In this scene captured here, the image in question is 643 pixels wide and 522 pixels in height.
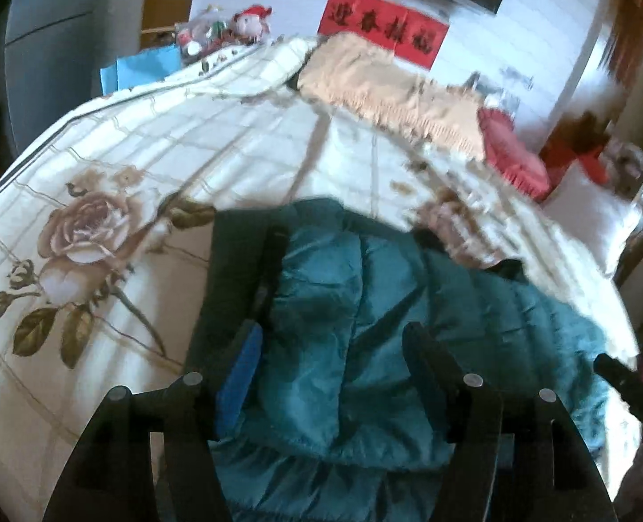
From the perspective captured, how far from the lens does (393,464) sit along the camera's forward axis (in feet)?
0.377

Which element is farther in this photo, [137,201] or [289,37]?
[289,37]

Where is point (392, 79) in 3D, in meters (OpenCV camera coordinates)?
(0.227, -0.595, 0.731)

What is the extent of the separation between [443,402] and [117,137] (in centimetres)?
52.0

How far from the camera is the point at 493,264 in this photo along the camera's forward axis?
0.328m

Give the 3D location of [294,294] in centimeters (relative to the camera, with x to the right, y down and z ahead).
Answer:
(-1.5, 1.8, 14.9)

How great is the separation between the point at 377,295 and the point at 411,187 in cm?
29.6

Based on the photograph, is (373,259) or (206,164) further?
(206,164)

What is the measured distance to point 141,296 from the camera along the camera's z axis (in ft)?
0.632

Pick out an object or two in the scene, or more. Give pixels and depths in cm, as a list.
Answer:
- teal quilted jacket (348, 326): 14.4 cm
- cream floral bedspread (126, 219): 23.9 cm

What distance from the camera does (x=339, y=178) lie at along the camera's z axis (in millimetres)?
367

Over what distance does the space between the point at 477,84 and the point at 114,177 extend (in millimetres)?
1233

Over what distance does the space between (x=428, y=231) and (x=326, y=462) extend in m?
0.246

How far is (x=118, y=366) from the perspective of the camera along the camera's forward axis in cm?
15.2

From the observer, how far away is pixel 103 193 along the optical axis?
25.3 centimetres

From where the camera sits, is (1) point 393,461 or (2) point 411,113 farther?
(2) point 411,113

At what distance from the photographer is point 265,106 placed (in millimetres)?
505

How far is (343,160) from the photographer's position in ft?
1.324
